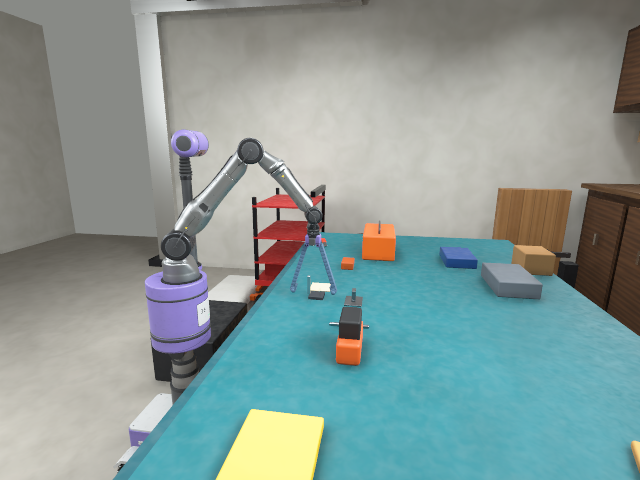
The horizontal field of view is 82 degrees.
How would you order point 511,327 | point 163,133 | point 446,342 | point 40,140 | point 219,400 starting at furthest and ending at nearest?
point 40,140 → point 163,133 → point 511,327 → point 446,342 → point 219,400

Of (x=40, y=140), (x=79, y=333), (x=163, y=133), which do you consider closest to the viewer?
(x=79, y=333)

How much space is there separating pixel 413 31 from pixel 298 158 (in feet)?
6.420

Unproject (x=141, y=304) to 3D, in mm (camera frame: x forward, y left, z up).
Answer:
(4037, 1955, -706)

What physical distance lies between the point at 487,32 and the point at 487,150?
50.09 inches

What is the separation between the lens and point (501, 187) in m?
4.430

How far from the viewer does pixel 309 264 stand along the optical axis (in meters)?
2.531

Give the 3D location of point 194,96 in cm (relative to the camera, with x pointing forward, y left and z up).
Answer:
(475.6, 161.9, 185.1)

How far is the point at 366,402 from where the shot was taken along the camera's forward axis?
1166mm

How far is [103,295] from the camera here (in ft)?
14.022

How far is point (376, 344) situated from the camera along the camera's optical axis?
150.9cm

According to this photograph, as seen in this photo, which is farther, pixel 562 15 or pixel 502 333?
pixel 562 15

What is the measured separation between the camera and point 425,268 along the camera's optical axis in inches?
96.86

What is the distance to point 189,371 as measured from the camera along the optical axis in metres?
1.931

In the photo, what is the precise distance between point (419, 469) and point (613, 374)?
0.895 metres

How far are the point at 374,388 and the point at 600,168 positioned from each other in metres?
4.443

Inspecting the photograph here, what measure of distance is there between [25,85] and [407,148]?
637.6 centimetres

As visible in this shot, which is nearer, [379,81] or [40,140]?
[379,81]

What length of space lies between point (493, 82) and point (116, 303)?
4886 millimetres

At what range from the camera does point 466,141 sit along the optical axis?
14.334 ft

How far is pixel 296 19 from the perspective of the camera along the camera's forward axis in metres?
4.344

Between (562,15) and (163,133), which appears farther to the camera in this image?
(163,133)

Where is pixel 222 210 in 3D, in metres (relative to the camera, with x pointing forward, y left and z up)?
(5.073, 1.342, 0.406)
